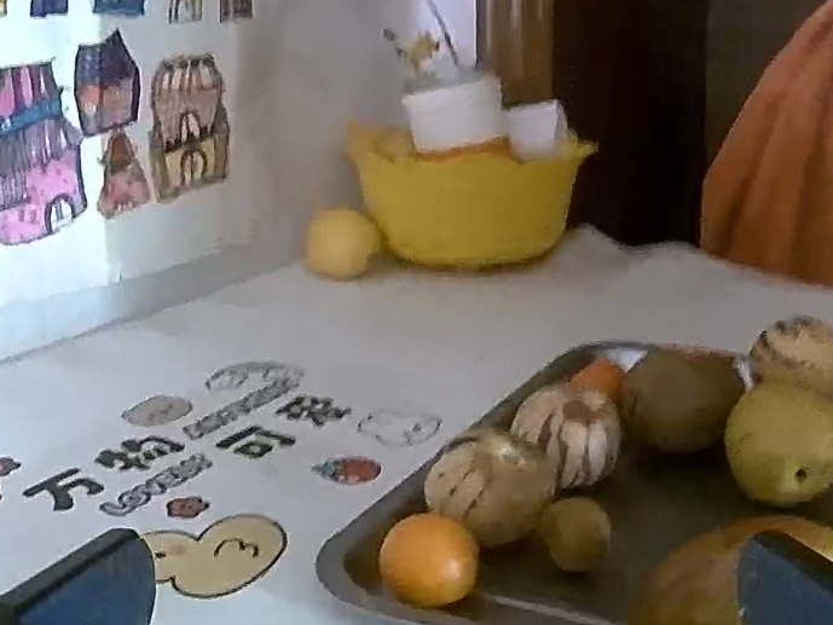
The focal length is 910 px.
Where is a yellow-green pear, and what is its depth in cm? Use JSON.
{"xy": [790, 444], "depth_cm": 34.8}
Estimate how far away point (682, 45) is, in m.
0.956
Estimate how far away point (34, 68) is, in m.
0.508
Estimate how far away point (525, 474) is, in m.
0.342
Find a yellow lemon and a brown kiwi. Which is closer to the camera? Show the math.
Yellow lemon: at (342, 244), depth ≈ 70.8 cm
Brown kiwi: at (681, 398), depth ≈ 41.0 cm
Depths: 41.0 < 70.8
Closer to the camera: brown kiwi
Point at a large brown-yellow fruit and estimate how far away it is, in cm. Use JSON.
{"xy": [690, 613], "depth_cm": 25.3}
